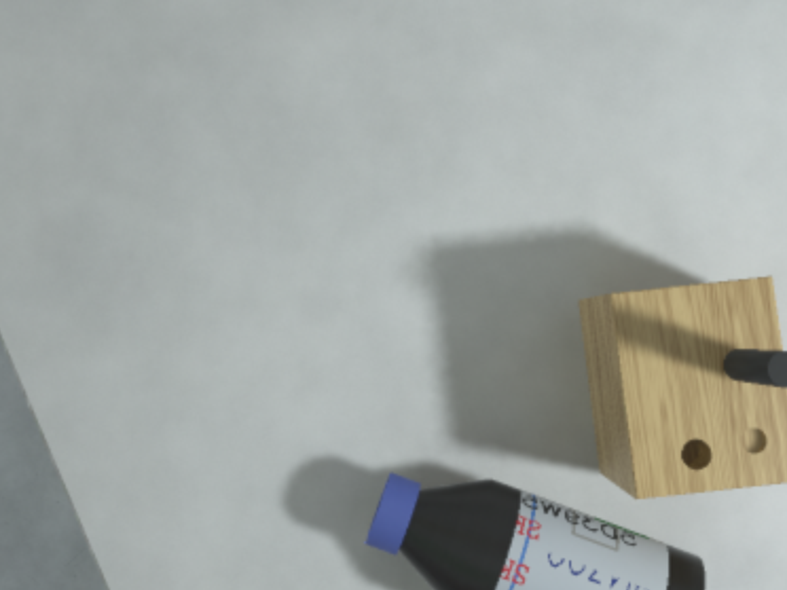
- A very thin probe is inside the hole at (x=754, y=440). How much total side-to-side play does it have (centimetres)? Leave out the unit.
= 1
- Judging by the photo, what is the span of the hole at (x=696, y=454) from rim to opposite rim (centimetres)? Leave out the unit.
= 1
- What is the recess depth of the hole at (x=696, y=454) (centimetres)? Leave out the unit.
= 2
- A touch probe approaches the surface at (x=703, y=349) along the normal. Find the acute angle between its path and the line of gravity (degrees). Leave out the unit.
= 0
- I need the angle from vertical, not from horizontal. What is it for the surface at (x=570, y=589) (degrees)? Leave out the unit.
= 90
